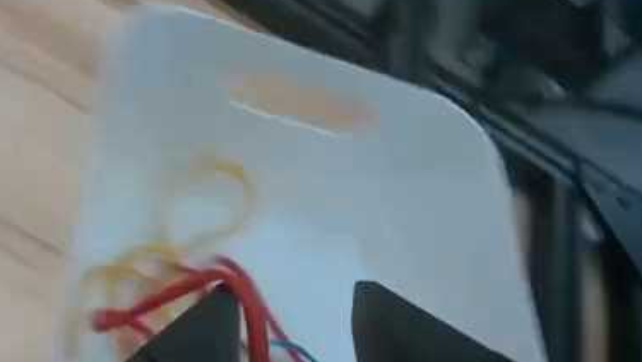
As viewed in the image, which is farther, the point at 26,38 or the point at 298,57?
the point at 26,38

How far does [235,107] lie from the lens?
0.682 ft

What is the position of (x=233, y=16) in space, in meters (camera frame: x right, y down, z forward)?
(-0.048, -0.089, 0.306)

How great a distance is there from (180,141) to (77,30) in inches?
3.33

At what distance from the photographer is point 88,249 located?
198 mm

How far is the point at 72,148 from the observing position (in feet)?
0.712

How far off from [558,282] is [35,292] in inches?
9.60

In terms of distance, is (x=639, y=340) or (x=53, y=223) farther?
(x=639, y=340)

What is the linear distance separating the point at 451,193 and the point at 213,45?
0.106m

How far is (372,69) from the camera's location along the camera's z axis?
323mm

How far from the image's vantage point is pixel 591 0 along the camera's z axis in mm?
2266

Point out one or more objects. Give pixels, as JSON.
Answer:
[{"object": "red band", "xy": [257, 345]}]

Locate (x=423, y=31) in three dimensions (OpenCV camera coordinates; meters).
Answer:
(0.054, -0.081, 0.319)

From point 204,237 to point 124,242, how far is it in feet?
0.109

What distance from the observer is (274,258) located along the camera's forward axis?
0.236 metres

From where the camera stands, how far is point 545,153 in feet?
1.138

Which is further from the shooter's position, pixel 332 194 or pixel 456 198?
pixel 332 194

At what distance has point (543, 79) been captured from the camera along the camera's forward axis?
6.909ft
